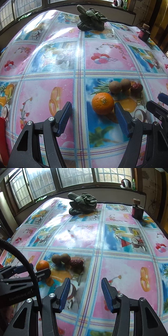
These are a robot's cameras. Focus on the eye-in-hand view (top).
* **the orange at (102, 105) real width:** 3 cm
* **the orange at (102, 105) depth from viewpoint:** 10 cm
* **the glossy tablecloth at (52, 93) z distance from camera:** 13 cm
